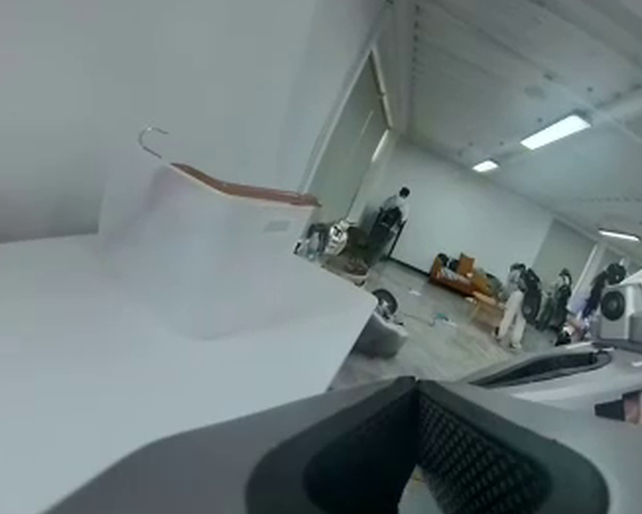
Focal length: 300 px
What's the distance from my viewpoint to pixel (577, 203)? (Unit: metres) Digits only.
3.90

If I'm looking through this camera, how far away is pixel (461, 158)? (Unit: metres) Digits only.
4.21

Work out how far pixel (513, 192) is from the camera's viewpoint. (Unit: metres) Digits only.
4.05

